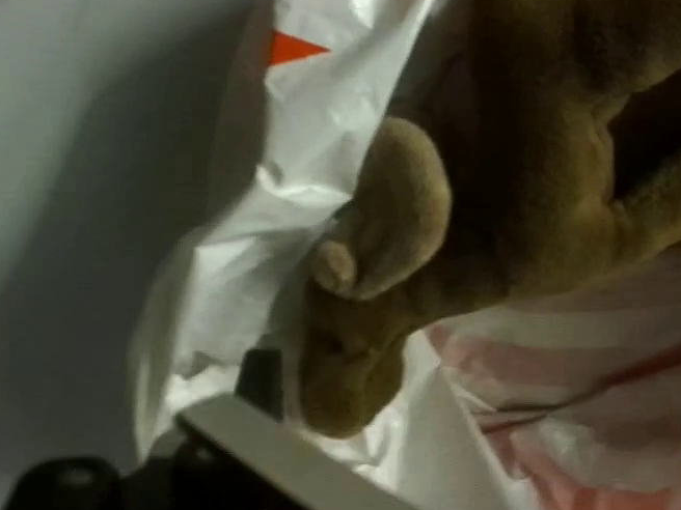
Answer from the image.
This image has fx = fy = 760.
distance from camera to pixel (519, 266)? About 23.5cm from the camera.
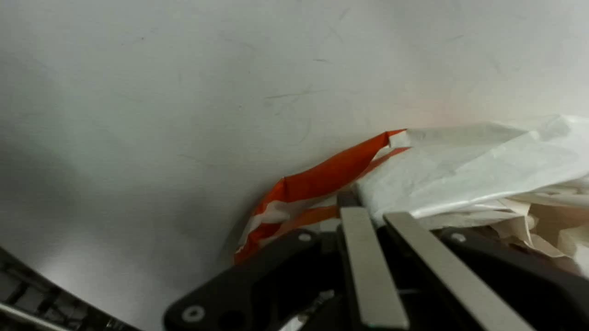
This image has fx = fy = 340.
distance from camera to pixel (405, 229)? About 12.9cm from the camera.
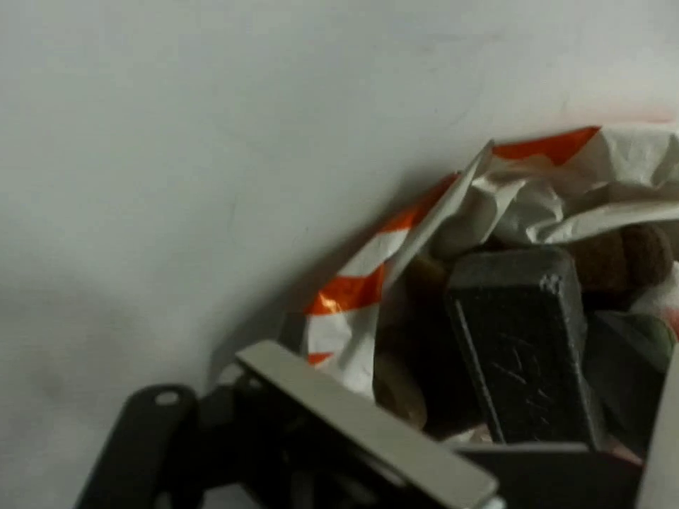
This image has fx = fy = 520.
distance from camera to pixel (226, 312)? About 34.0cm from the camera.
